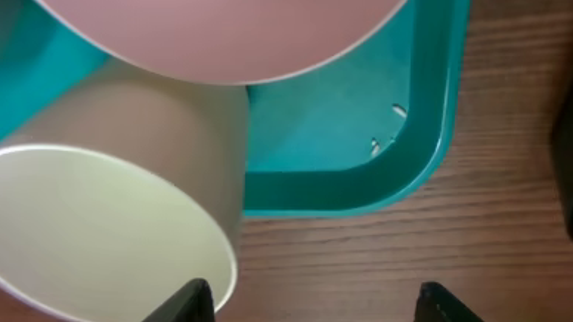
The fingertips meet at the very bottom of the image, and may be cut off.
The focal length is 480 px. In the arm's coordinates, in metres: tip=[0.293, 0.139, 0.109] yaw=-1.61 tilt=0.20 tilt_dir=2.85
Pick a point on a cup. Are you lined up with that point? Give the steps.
Cup: at (95, 207)
Going straight down, the gripper lands at: (328, 52)
Offset right in the picture: about -0.076 m
Offset up in the picture: about -0.030 m
Picture right, in the arm's axes = (cos(yaw), sin(yaw)) = (cos(-1.61), sin(-1.61)) = (-0.039, -0.999)
Picture up, in the arm's axes = (-sin(yaw), cos(yaw)) = (0.999, -0.039)
Move = offset right * picture right + offset up * picture up = -0.076 * (-0.039, -0.999) + (-0.030) * (0.999, -0.039) = (-0.027, 0.077) m
Target = tip + move = (0.293, 0.139) + (-0.027, 0.077) = (0.266, 0.216) m
Length of the move = sqrt((-0.027)^2 + 0.077^2) = 0.082 m
Lined up (within 0.02 m)? 0.082 >= 0.02, so no
